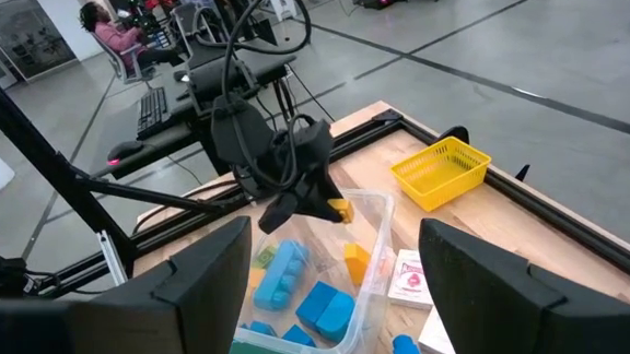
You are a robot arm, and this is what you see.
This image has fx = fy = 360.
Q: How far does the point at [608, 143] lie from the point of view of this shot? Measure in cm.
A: 185.0 centimetres
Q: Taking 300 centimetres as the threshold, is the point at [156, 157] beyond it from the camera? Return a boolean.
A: false
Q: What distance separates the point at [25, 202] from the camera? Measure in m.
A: 3.333 metres
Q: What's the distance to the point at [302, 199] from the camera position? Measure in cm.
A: 45.1 centimetres
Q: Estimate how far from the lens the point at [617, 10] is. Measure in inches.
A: 114.5 inches
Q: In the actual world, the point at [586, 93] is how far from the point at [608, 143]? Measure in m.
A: 0.530 metres
